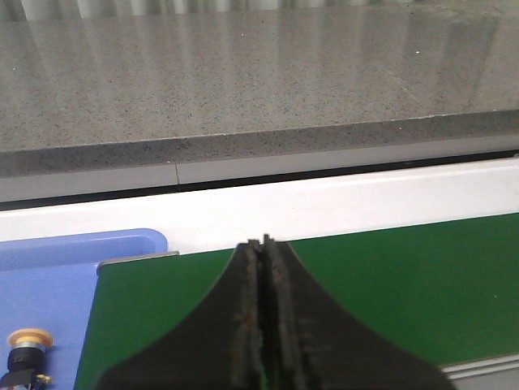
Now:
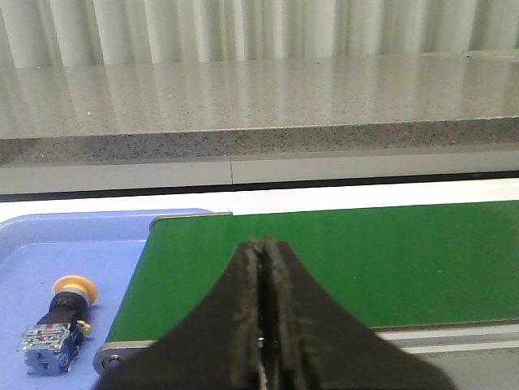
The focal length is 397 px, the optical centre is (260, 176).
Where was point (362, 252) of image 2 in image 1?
hidden
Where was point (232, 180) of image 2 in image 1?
[178, 181]
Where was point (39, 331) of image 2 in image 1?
out of view
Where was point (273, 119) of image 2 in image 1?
[216, 121]
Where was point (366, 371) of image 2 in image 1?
on the gripper
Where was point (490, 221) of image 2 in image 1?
[408, 252]
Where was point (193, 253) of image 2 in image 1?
[142, 310]
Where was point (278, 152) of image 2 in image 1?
[222, 156]
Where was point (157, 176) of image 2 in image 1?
[100, 183]
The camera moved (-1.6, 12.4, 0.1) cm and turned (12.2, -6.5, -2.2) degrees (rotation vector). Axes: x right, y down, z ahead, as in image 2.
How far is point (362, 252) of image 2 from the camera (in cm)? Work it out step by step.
In image 1: hidden, so can't triangulate
Estimated depth ~ 32.2 cm
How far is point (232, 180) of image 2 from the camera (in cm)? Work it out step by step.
In image 1: (178, 181)
Lens distortion: small
Without the rotation = (178, 181) rotated by (-12.2, 6.5, 2.2) degrees = (221, 264)
Shift in y = 264 - 180 = 84 px
Pixels from centre = 264 - 176 = 88 px
Depth = (focal length * move down - pixels from centre * move ahead) / shift = (397 * 12.4 - 88 * 0.1) / 84 = (4922.8 - 8.8) / 84 = 4914 / 84 = 58.5 cm
